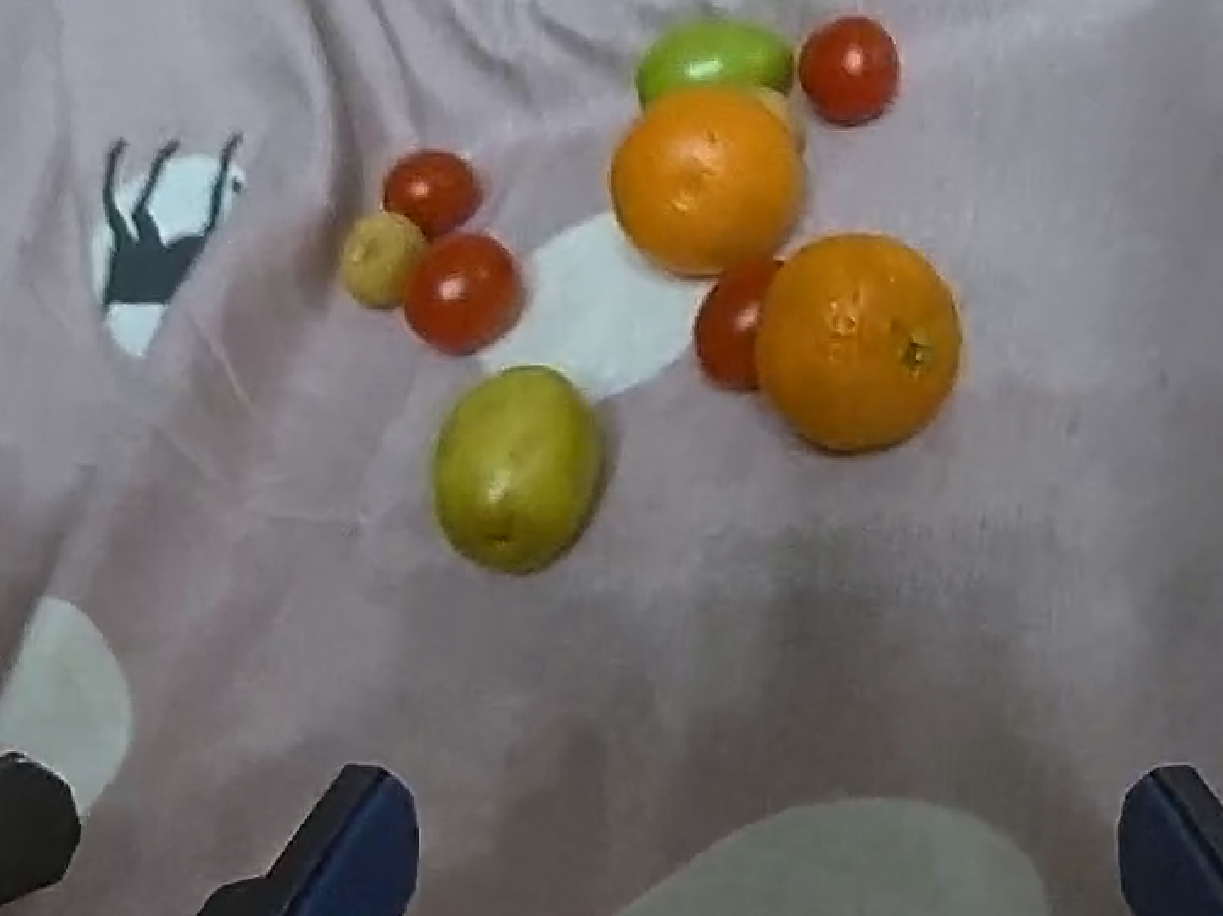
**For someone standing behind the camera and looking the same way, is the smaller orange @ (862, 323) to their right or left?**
right

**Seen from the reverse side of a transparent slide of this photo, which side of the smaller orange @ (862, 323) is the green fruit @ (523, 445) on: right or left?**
right

